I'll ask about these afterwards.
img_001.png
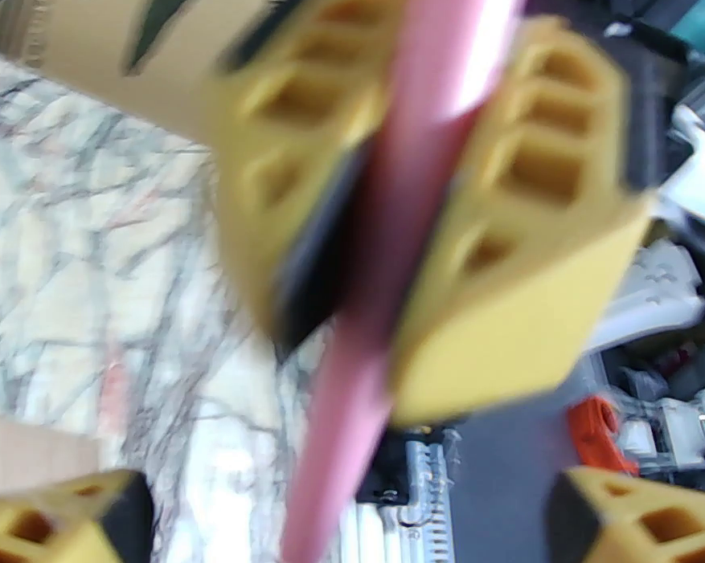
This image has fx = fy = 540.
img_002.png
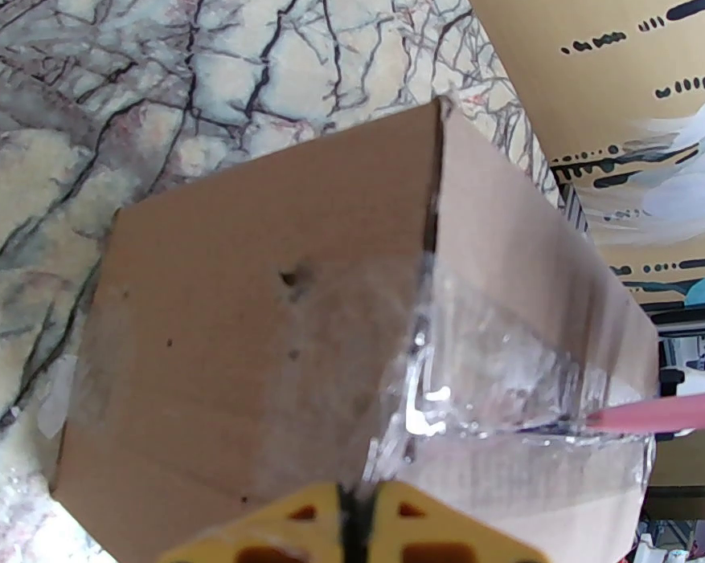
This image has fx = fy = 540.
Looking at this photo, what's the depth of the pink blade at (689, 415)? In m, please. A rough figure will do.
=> Judging by eye, the pink blade at (689, 415) is 0.13 m from the camera.
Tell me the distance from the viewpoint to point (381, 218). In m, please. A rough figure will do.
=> The distance between the lens and point (381, 218) is 0.10 m.
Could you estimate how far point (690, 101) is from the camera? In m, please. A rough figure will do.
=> Judging by eye, point (690, 101) is 0.51 m from the camera.
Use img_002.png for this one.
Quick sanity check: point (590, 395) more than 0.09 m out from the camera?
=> yes
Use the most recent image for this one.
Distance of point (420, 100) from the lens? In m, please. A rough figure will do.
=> The depth of point (420, 100) is 0.40 m.
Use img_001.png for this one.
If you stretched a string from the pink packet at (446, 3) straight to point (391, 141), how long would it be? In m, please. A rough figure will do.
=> From the pink packet at (446, 3) to point (391, 141) it is 0.02 m.
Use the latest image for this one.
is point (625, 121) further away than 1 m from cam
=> no
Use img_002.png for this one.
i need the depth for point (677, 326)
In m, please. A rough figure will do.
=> The distance from the camera to point (677, 326) is 0.76 m.
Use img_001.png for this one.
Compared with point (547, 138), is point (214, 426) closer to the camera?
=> no
